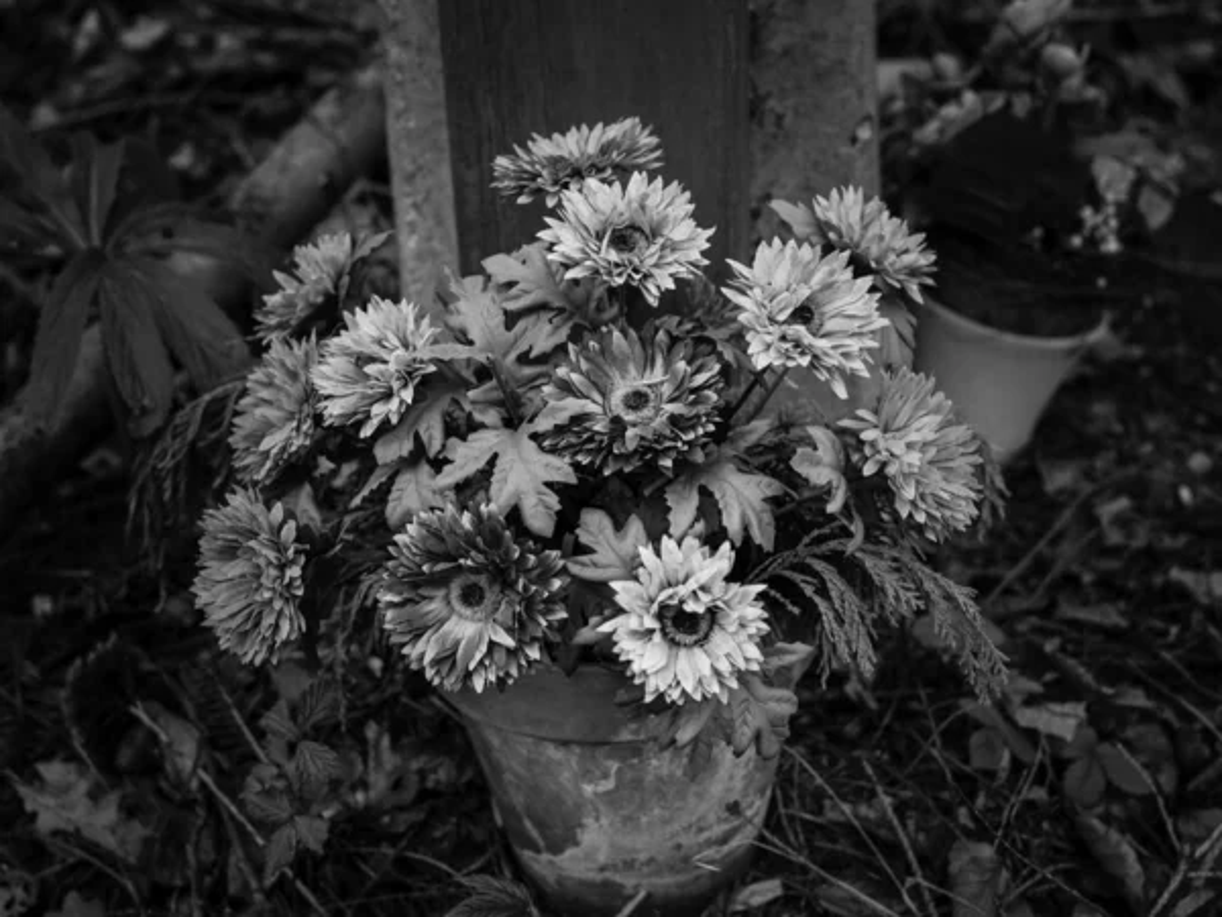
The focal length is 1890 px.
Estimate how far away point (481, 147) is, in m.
1.10
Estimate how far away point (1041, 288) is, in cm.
136.0
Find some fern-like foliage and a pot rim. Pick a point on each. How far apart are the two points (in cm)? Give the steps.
Fern-like foliage: pixel (876, 598), depth ~ 95.7 cm
Pot rim: pixel (1017, 337), depth ~ 135.5 cm
Offset in the image plane ~ 22.2 cm
Depth offset = 135.5 - 95.7 = 39.8 cm
Distance = sqrt(offset in the image plane**2 + depth offset**2) = sqrt(22.2**2 + 39.8**2) = 45.6 cm
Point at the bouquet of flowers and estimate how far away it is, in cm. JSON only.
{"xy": [603, 455], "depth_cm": 91.2}
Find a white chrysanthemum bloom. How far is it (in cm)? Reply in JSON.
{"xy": [628, 235], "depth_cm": 91.4}
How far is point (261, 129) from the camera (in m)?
1.78
